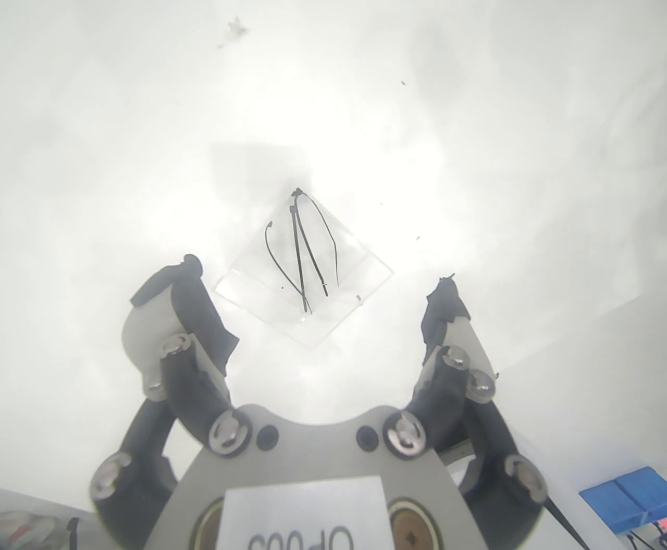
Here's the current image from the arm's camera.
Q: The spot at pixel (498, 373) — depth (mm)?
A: Estimated at 295 mm.
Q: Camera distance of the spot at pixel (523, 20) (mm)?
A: That's 150 mm.
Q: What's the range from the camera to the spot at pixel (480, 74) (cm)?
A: Close to 16.0 cm.
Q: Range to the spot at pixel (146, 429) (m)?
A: I'd estimate 0.072 m.
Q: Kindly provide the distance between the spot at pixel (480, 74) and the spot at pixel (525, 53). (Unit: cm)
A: Around 3.2 cm.
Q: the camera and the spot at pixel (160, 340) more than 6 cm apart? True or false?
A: True.
